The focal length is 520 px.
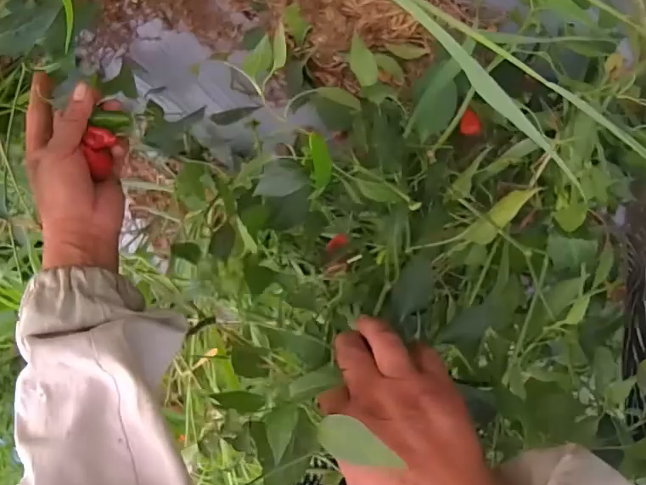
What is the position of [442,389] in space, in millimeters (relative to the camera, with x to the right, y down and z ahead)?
(70, 85, 290)

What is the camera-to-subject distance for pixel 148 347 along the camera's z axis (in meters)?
0.352

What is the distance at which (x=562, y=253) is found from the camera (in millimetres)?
317

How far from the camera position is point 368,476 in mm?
265

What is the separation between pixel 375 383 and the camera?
298 mm

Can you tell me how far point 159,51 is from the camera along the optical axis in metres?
0.583

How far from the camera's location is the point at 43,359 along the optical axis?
296mm

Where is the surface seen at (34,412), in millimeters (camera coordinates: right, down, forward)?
(-199, 109, 302)

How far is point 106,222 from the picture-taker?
14.78 inches

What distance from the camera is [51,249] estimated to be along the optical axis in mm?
350

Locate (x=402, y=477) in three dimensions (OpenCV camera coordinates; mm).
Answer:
(42, 125, 257)

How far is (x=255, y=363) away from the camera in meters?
0.396
